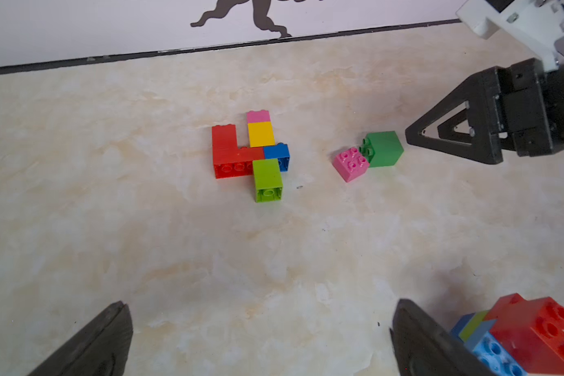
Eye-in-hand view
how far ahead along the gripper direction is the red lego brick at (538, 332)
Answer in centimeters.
5.6 cm
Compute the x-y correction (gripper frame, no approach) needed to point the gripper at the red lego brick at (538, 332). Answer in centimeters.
right 19.3 cm / down 9.5 cm
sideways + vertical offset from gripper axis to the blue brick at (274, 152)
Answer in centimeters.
right 2.1 cm / down 5.4 cm
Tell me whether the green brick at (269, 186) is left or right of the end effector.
right
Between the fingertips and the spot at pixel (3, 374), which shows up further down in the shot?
the spot at pixel (3, 374)
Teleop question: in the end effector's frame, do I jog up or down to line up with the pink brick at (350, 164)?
down
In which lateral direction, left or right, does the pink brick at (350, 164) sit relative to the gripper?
right
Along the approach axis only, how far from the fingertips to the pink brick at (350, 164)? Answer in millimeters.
245 mm
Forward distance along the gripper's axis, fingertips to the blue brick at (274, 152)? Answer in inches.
9.7 in
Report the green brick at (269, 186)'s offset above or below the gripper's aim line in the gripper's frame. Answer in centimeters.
down 7.6 cm
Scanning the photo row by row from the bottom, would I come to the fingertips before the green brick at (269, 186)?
yes
